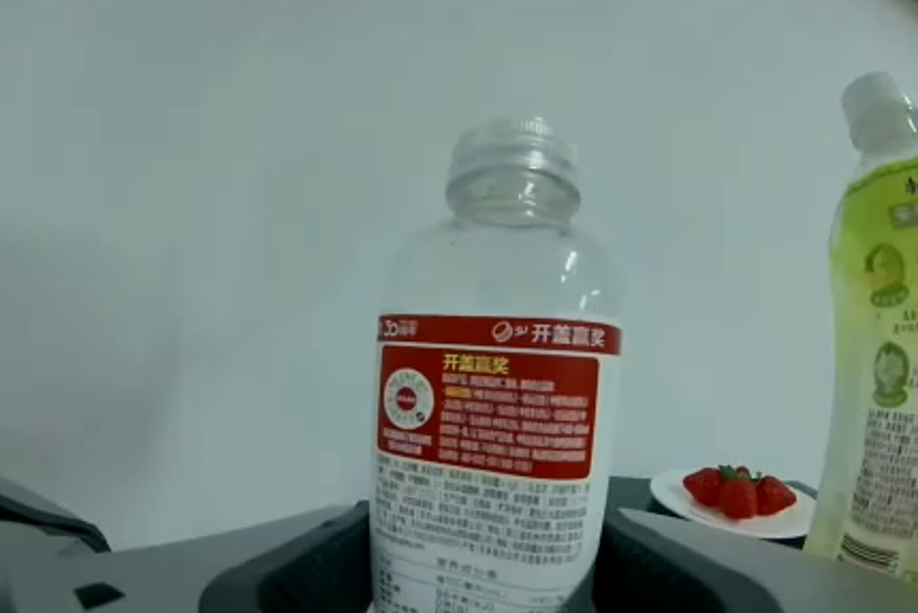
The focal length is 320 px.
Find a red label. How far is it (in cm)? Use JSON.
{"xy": [460, 402], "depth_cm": 7.7}
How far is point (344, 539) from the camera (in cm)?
8.1
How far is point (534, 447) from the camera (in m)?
0.073
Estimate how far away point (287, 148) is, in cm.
43.2
